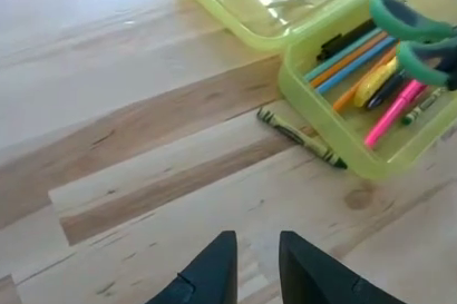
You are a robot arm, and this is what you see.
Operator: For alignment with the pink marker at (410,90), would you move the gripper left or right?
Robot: right
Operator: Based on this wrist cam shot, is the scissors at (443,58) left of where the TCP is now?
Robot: No
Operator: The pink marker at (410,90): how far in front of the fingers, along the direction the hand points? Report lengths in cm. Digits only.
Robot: 25.5
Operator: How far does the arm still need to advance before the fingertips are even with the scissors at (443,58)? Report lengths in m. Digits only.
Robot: 0.146
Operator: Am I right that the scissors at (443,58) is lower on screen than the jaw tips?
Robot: No
